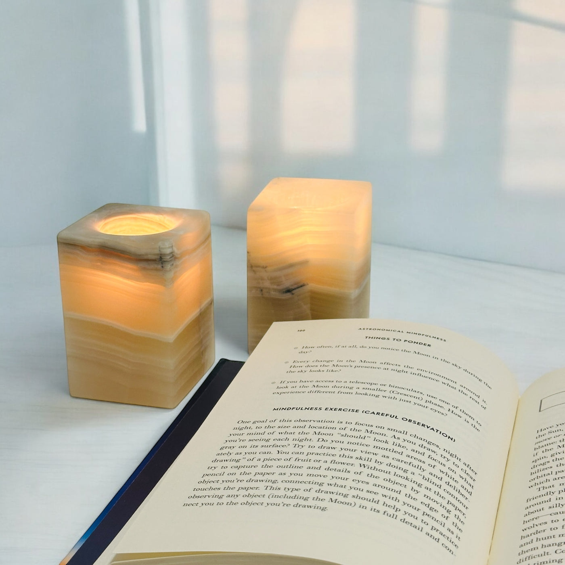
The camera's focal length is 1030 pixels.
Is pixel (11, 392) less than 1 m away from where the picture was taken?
yes
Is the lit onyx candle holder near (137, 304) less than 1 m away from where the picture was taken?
yes
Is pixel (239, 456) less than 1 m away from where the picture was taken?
yes
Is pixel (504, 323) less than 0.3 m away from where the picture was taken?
no
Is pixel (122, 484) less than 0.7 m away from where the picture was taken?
yes
